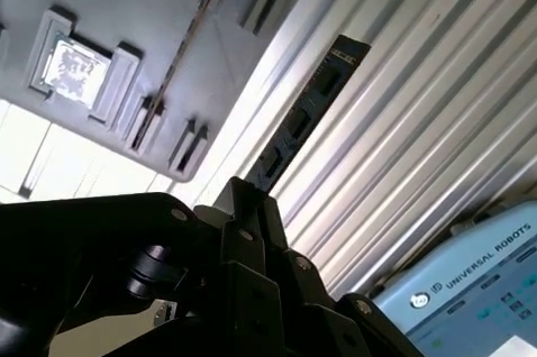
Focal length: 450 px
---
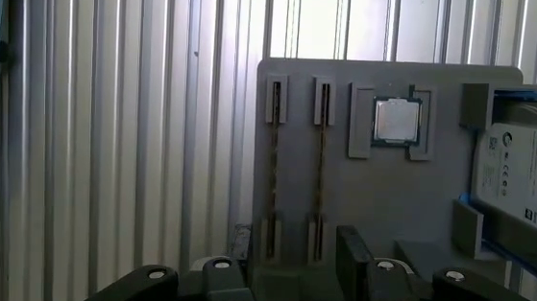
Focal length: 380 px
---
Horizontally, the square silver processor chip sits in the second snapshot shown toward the right.
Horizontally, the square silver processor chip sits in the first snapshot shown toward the left.
